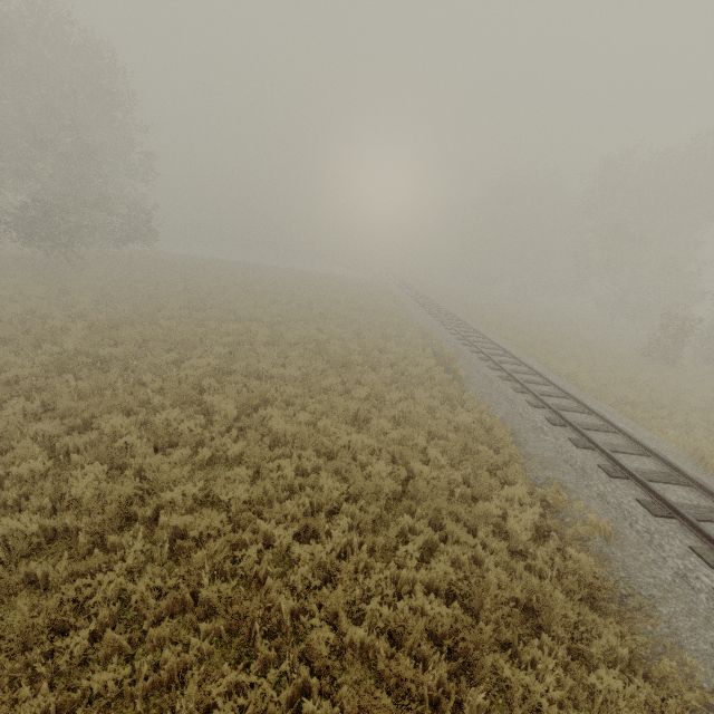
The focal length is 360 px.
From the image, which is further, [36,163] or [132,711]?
[36,163]

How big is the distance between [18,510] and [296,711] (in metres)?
5.16

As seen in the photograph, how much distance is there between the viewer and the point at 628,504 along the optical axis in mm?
7332

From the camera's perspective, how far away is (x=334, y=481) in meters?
7.18

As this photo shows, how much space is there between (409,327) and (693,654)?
1738 centimetres

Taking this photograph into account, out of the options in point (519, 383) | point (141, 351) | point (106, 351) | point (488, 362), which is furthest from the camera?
point (488, 362)

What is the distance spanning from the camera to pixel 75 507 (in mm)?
5707

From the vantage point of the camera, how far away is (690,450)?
11.1 metres

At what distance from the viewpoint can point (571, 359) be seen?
19938mm

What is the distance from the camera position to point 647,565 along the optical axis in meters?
5.99

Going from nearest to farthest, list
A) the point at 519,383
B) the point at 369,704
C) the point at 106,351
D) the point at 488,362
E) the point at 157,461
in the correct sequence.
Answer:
the point at 369,704 → the point at 157,461 → the point at 106,351 → the point at 519,383 → the point at 488,362

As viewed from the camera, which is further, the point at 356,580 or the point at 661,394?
the point at 661,394

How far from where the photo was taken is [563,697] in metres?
4.20

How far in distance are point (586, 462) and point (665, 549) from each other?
102 inches

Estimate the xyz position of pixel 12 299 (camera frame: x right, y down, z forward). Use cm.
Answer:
(-1556, -260, 1614)

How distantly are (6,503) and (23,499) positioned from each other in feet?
1.75

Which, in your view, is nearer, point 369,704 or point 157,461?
point 369,704

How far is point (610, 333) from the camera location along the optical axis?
33.4 meters

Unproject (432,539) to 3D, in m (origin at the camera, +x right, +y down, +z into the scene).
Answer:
(1.33, 3.22, 6.30)

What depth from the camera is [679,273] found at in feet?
99.3

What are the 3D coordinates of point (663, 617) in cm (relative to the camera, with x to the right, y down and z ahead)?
(442, 376, 515)

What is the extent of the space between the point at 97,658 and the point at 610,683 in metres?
5.89
